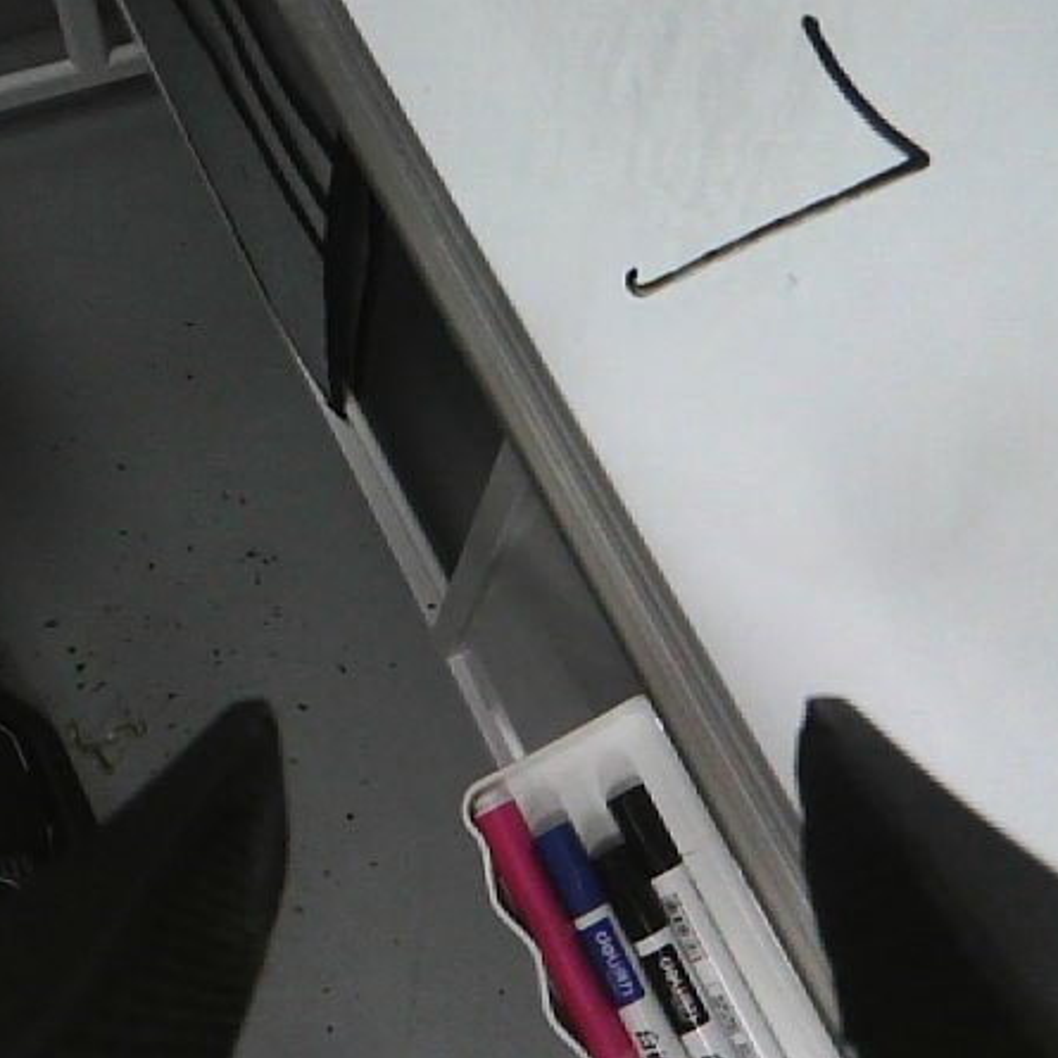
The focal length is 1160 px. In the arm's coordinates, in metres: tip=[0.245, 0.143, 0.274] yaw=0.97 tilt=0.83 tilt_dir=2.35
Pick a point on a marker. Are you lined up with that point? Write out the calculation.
Marker: at (562, 852)
Spot straight below the gripper: (323, 1010)
Offset right in the image ~ 0.063 m
Offset up in the image ~ 0.035 m
Image right, in the arm's axes = (cos(yaw), sin(yaw)) = (cos(0.97), sin(0.97)) = (0.565, 0.825)
Image up, in the arm's axes = (-sin(yaw), cos(yaw)) = (-0.825, 0.565)
Move = offset right * image right + offset up * image up = 0.063 * (0.565, 0.825) + 0.035 * (-0.825, 0.565) = (0.007, 0.072) m
Goal = tip + move = (0.245, 0.143) + (0.007, 0.072) = (0.252, 0.215) m
Distance to move = sqrt(0.007**2 + 0.072**2) = 0.072 m
Lined up (within 0.02 m)? 0.072 >= 0.02, so no
